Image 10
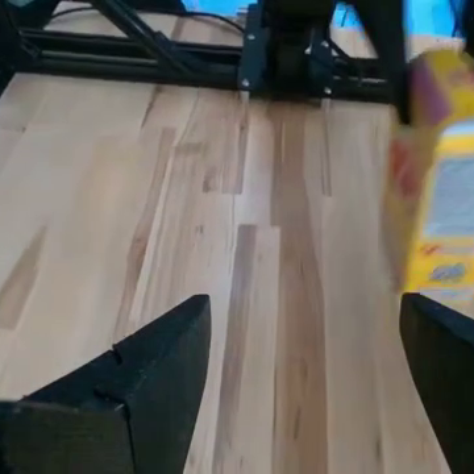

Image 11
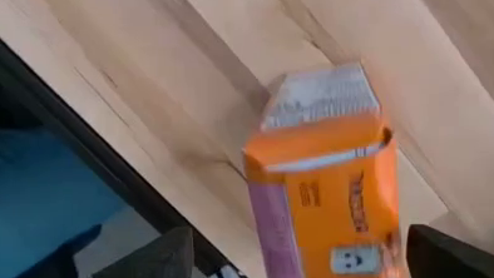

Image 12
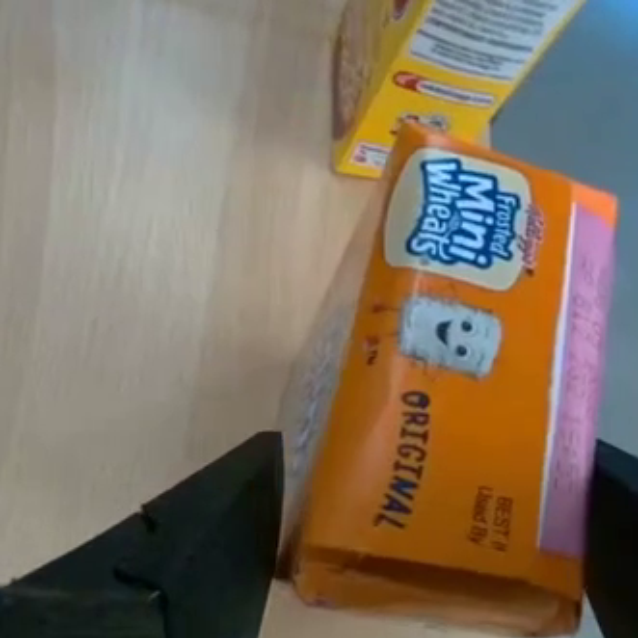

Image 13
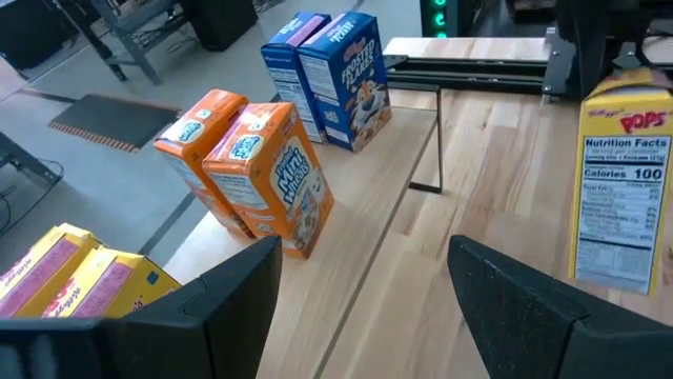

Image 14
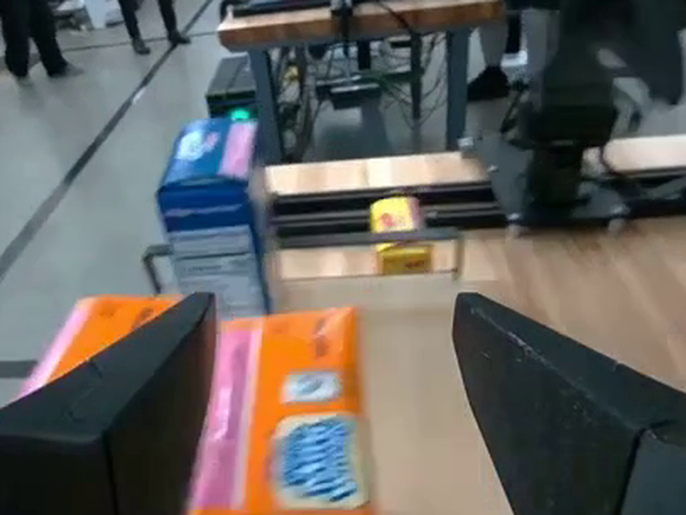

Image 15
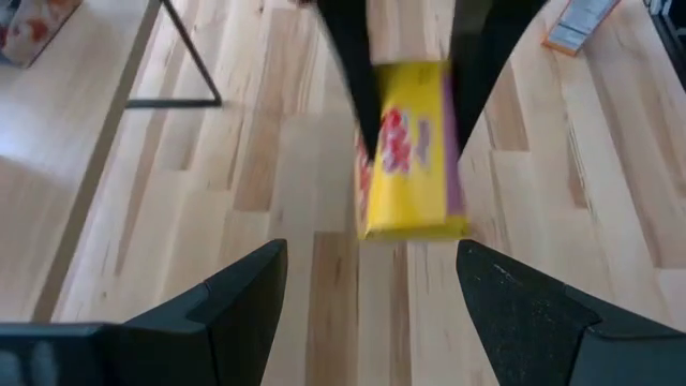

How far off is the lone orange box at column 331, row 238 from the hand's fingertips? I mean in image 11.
9 mm
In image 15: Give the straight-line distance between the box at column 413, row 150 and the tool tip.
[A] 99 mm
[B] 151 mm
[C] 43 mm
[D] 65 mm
[C]
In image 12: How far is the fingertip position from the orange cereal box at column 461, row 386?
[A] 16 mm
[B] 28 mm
[B]
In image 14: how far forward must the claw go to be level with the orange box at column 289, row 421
9 mm
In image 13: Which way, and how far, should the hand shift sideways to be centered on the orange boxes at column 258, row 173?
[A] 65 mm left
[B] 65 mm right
[A]
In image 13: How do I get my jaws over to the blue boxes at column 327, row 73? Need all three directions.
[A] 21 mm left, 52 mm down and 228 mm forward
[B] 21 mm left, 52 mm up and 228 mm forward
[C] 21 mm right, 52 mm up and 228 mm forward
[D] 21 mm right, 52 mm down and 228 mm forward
[B]
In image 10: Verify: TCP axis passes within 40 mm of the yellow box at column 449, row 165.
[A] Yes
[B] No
[B]
